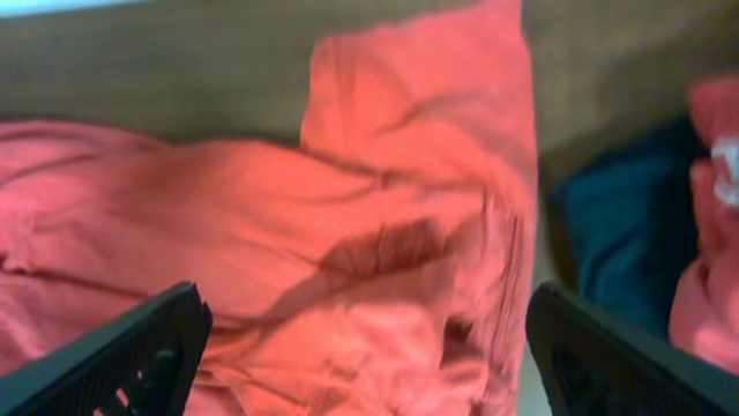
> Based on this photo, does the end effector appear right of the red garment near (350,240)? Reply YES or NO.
YES
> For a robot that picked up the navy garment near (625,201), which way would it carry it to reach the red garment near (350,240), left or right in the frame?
left
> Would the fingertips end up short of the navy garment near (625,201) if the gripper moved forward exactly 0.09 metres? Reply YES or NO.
YES
